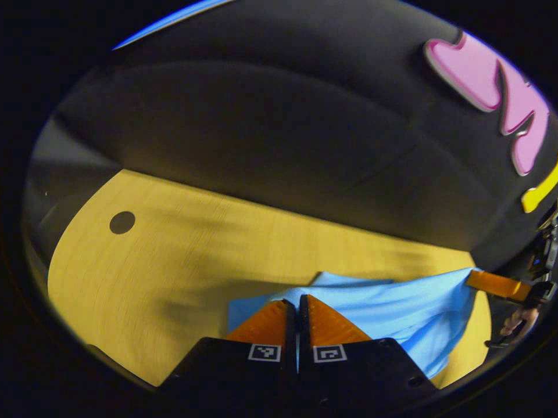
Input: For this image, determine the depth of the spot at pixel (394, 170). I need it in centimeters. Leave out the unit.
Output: 19.1
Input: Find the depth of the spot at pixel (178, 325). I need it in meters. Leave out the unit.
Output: 0.167
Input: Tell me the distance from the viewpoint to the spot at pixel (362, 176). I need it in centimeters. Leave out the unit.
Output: 21.1
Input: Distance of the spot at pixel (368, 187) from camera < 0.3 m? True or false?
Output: true
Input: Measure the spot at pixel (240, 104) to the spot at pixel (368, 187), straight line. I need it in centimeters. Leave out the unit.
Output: 19.3
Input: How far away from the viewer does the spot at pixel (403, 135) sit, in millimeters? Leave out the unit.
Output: 145
